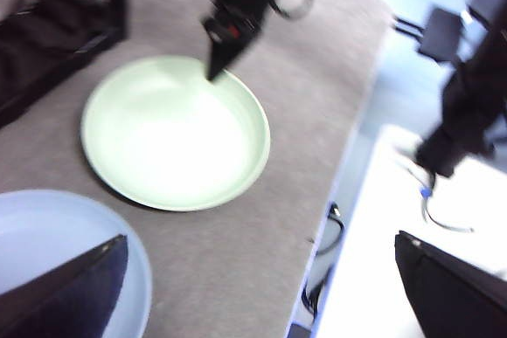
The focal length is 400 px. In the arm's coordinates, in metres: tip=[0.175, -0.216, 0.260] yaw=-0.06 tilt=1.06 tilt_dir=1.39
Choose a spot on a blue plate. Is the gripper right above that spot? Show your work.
Blue plate: at (37, 253)
Where the gripper would land: below the picture
Gap right in the picture ≈ -0.154 m
Gap up in the picture ≈ 0.101 m
Picture right, in the arm's axes = (cos(yaw), sin(yaw)) = (cos(-0.06), sin(-0.06)) = (0.998, -0.060)
Picture up, in the arm's axes = (-sin(yaw), cos(yaw)) = (0.060, 0.998)
Move = gap right · picture right + gap up · picture up = -0.154 · (0.998, -0.060) + 0.101 · (0.060, 0.998) = (-0.148, 0.110) m
New position = tip + move = (0.175, -0.216) + (-0.148, 0.110) = (0.027, -0.106) m
Distance to move = √((-0.148)² + 0.110²) = 0.184 m
Lined up (within 0.02 m)? 0.184 ≥ 0.02, so no
